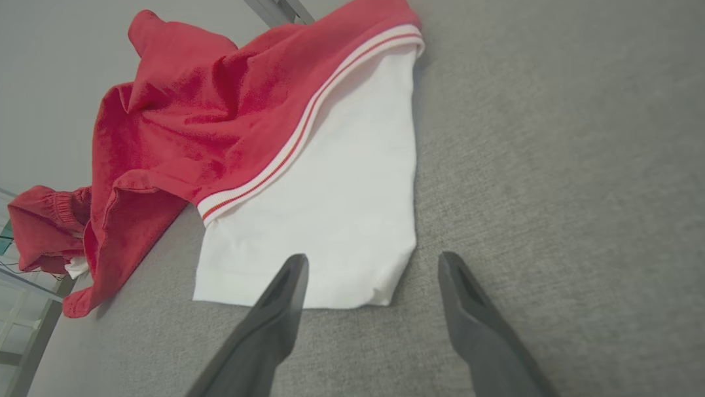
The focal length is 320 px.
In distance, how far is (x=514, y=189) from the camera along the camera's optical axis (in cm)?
10.6

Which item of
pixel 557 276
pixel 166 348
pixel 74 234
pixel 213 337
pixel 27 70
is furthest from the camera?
pixel 27 70

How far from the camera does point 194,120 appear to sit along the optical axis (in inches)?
9.25

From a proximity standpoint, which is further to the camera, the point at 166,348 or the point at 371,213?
the point at 166,348

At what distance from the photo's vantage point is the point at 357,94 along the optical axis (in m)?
0.173

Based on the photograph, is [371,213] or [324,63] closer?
[371,213]

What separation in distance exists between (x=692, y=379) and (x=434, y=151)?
0.104 meters

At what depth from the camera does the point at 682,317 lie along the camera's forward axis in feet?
0.217

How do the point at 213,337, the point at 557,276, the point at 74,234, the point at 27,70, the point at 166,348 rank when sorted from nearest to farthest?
the point at 557,276, the point at 213,337, the point at 166,348, the point at 74,234, the point at 27,70

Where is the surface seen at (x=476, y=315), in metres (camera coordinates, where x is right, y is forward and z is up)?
(0.029, 0.074, -0.028)

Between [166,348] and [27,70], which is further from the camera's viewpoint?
[27,70]

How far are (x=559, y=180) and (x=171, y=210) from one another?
0.275 meters

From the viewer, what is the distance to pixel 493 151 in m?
0.119

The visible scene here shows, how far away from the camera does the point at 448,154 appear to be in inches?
5.21

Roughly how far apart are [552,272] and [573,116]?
56 mm

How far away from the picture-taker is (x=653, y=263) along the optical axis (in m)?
0.074

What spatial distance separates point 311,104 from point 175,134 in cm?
12.8

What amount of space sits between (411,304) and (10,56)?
875 mm

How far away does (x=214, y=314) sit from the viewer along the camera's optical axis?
6.83 inches

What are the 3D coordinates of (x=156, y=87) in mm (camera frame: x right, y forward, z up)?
(-145, 248, 82)

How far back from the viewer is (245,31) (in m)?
0.608

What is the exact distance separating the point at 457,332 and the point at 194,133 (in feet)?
0.708

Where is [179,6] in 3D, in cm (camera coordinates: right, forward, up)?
(-29.8, 57.2, 33.0)
